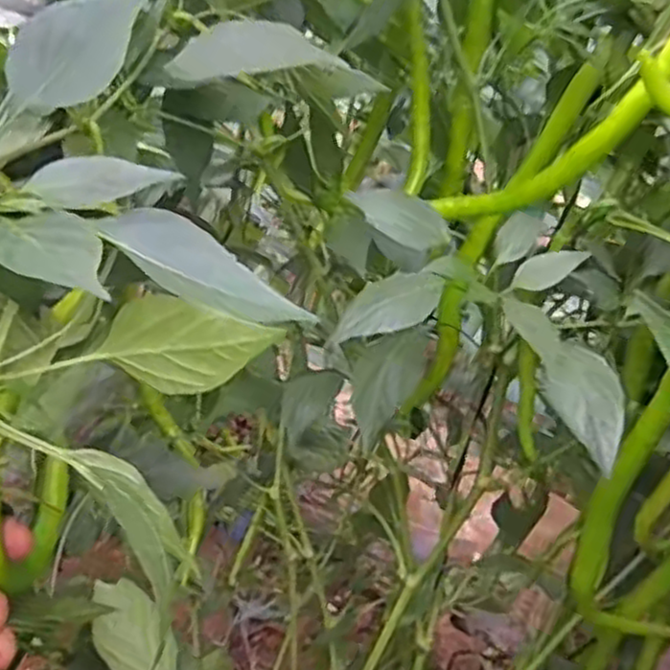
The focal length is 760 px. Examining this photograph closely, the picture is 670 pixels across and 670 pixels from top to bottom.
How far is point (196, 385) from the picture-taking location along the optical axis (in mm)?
226

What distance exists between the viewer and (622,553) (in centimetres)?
53.6

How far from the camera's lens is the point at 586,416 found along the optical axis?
0.337 metres

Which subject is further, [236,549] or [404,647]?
[236,549]

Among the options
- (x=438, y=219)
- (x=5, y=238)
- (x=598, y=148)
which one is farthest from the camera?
(x=438, y=219)

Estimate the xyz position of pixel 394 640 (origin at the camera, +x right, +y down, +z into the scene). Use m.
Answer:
(0.048, 0.245, 0.603)

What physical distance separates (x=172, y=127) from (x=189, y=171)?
0.026m

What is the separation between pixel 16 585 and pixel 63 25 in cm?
22.0

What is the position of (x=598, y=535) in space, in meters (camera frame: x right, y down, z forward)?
(0.191, 0.145, 0.548)

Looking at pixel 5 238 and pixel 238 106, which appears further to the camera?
pixel 238 106

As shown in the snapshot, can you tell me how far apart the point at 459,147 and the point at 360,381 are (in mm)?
173

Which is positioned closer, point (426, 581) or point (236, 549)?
point (426, 581)

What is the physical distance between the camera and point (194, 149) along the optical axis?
16.90 inches

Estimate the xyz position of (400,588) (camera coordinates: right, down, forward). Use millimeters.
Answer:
(51, 196, 584)

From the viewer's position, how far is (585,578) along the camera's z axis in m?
0.538

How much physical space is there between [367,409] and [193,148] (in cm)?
17.7

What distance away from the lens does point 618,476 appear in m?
0.548

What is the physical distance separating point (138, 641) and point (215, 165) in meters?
0.299

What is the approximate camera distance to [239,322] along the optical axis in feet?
0.701

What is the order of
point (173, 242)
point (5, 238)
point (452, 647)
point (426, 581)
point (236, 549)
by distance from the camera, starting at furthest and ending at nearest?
point (452, 647) → point (236, 549) → point (426, 581) → point (173, 242) → point (5, 238)

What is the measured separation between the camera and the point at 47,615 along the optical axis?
1.129 feet

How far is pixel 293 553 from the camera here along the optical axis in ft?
2.015

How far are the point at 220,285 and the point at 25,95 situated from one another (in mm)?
85
